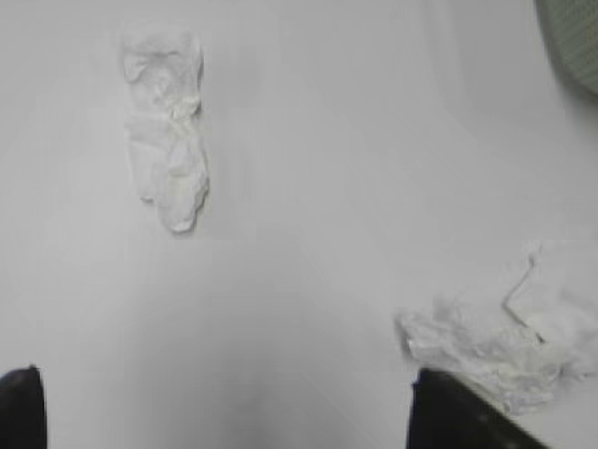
Quick sanity check: is the basket at 597,14 closer than 10 centimeters to the end effector tips? Reply YES or NO. NO
